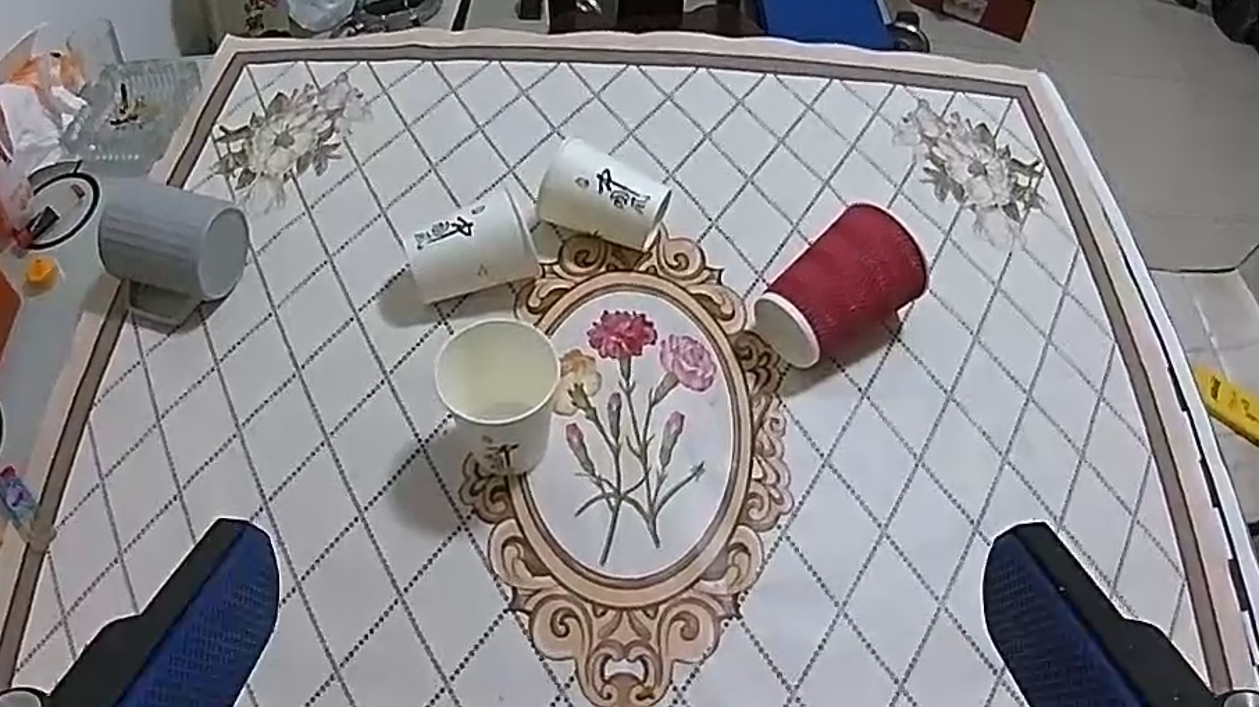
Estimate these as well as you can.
Jaw opening for the red cup located at <862, 271> in m? Answer: 0.075
The red cup located at <862, 271> is how far from the camera in m? Answer: 0.577
What does the red cup located at <862, 271> measure lengthwise in m? Answer: 0.126
Looking at this photo, what's the depth of the white paper cup located at <592, 196> in m? Answer: 0.633
